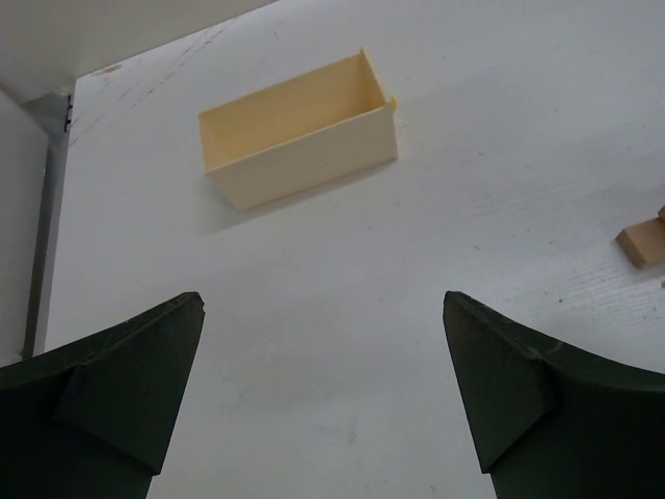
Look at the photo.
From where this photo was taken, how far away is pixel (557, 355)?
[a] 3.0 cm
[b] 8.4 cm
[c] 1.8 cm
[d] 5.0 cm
[b]
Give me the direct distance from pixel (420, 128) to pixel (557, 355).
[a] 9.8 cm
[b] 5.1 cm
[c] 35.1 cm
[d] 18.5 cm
[c]
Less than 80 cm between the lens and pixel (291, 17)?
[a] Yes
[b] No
[a]
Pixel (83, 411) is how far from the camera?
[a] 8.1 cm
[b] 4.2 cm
[a]
